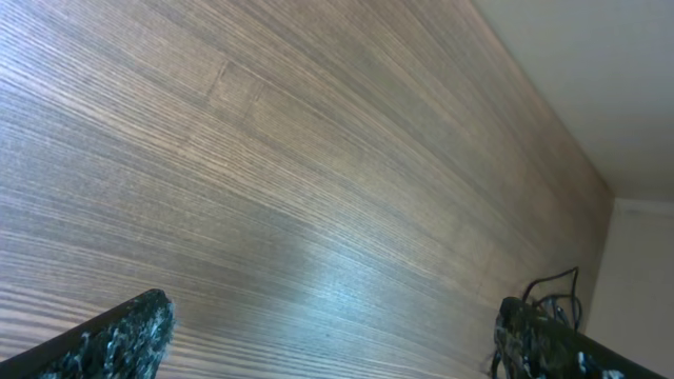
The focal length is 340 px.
Compute the norm of the vector from the spot at pixel (519, 71) to the spot at pixel (161, 115).
a: 208.8cm
b: 55.0cm
c: 28.2cm
d: 107.1cm
b
What is the depth separation between the spot at pixel (200, 302) and the spot at pixel (372, 307), the farther of the two?
a: 11.4cm
b: 5.8cm
c: 8.1cm
a
The spot at pixel (628, 255) — depth?
a: 78.8cm
b: 118.6cm
a
